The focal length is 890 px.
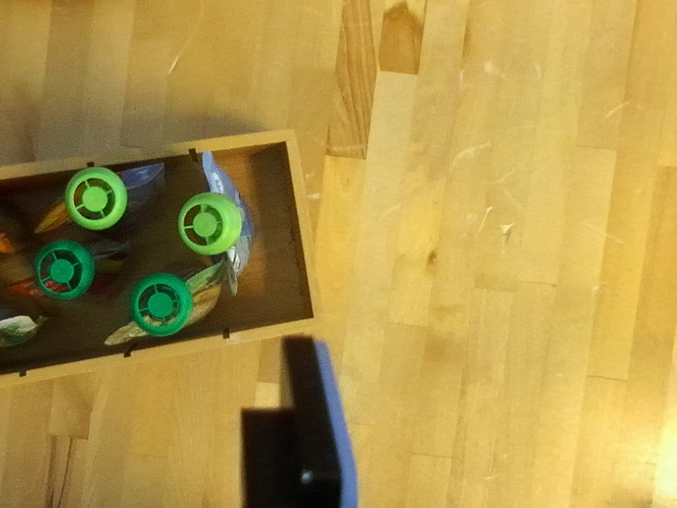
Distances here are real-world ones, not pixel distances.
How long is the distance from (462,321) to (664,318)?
13.9 cm

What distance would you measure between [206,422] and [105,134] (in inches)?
8.34

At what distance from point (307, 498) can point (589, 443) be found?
572mm

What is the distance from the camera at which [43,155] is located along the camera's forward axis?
0.596 meters

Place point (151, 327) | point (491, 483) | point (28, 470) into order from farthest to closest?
point (491, 483)
point (28, 470)
point (151, 327)

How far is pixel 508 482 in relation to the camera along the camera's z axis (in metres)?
0.637

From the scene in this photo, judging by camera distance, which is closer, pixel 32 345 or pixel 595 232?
pixel 32 345

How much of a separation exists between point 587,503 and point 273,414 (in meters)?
0.562

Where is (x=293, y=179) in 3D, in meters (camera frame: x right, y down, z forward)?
(-0.029, -0.047, 0.562)

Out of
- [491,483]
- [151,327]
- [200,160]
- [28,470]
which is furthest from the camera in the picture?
[491,483]

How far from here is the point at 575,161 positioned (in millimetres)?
644

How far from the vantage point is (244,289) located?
60.5 cm

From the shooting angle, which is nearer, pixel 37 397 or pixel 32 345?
pixel 32 345

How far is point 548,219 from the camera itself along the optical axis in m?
0.641

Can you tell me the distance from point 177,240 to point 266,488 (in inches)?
16.21

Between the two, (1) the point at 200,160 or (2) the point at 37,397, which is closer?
(1) the point at 200,160

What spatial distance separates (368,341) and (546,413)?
0.133 metres

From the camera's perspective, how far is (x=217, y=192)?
46.7cm

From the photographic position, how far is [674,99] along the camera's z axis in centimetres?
65.3

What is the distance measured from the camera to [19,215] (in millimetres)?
530

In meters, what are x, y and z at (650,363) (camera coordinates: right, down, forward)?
(0.213, 0.077, 0.650)

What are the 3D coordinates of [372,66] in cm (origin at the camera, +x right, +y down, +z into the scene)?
(2.1, -12.8, 62.6)

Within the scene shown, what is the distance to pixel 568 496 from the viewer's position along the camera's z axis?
64.2 centimetres
